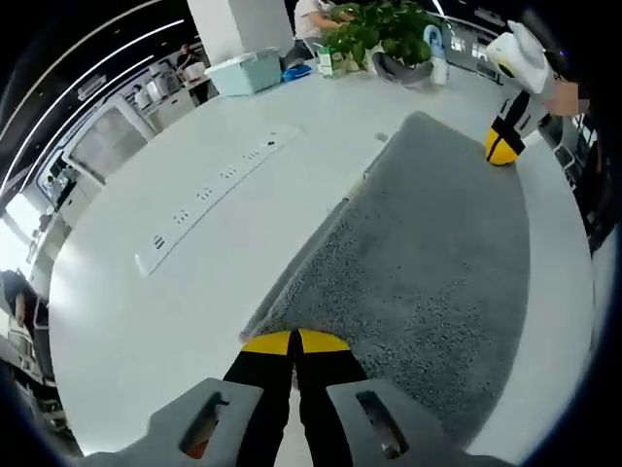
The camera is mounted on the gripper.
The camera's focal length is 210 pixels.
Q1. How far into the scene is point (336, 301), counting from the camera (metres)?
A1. The depth is 0.118 metres.

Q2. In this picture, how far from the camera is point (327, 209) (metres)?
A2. I'd say 0.181 metres.

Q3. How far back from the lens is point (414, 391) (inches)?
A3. Approximately 3.0 inches.

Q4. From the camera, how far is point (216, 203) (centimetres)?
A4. About 21.9 centimetres from the camera.

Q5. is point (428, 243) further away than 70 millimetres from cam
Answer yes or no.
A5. yes

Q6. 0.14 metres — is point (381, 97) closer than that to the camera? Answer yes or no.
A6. no

